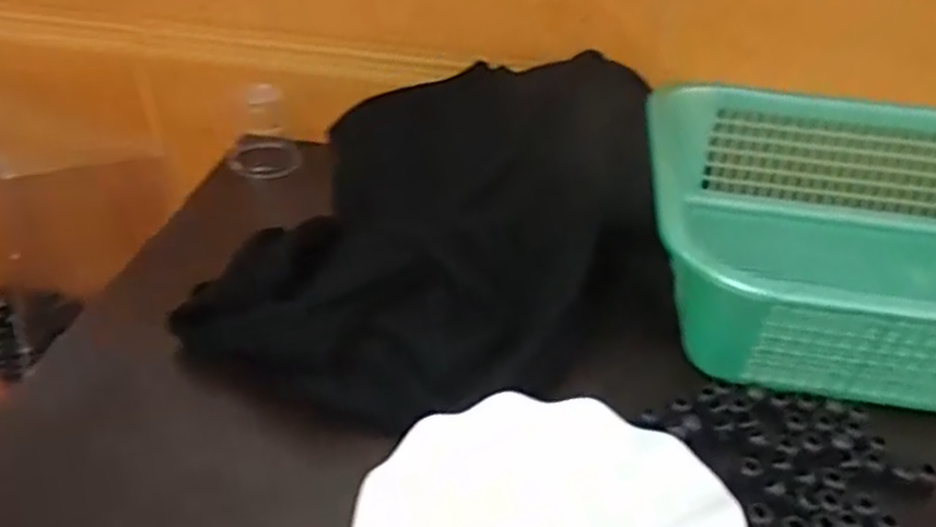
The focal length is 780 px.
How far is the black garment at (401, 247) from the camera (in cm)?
52.3
